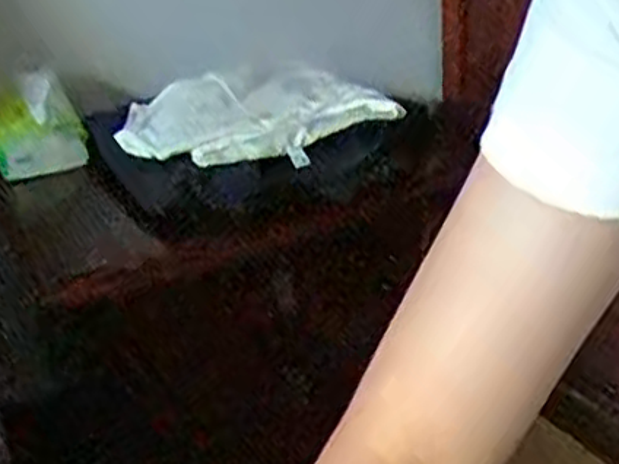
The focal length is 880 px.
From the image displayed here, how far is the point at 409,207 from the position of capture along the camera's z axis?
1021mm

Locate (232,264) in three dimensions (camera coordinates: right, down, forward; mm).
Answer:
(-77, 33, 881)

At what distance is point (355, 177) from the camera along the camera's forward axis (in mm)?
959

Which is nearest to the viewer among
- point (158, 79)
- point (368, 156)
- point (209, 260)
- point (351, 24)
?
point (209, 260)

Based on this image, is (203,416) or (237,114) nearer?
(203,416)

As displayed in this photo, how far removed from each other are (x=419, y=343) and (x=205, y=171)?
61.8 cm

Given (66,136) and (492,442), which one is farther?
(66,136)

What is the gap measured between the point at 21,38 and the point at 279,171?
1.028 ft

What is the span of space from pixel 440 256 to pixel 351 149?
62.7 cm

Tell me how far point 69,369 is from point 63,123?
35.0 cm

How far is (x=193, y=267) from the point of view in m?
0.852

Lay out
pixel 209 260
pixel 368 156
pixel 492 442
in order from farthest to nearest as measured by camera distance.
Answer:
pixel 368 156 → pixel 209 260 → pixel 492 442

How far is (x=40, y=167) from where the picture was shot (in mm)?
1013

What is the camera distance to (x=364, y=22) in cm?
137.9

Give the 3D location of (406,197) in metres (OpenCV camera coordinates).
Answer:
(0.113, -0.040, 1.018)

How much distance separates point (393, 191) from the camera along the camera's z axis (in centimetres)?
100.4

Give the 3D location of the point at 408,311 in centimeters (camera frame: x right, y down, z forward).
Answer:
(3.8, 3.1, 33.9)

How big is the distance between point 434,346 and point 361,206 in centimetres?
65.1

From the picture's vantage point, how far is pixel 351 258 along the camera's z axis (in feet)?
3.205

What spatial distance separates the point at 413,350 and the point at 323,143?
61.5cm

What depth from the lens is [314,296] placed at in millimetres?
957

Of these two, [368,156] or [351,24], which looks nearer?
[368,156]

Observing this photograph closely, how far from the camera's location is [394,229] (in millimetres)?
1011
